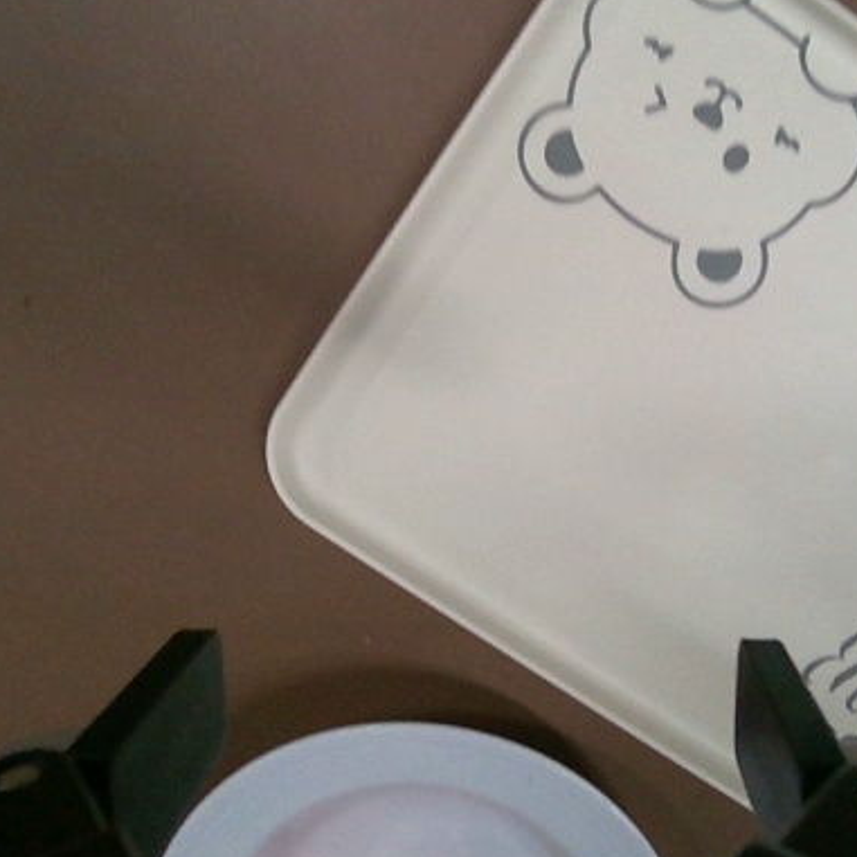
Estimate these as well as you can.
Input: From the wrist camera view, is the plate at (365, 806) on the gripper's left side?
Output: Yes
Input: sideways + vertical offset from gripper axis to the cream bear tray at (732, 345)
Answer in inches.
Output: Right by 3.3 inches / up by 2.0 inches
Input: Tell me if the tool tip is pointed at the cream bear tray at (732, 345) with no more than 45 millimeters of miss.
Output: No
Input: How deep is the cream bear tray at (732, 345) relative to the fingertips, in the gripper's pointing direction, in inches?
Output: Roughly 6.7 inches
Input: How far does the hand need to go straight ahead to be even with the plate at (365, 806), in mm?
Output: Roughly 180 millimeters
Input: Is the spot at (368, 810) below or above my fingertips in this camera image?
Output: Below
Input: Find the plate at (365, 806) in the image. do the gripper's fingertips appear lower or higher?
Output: Higher
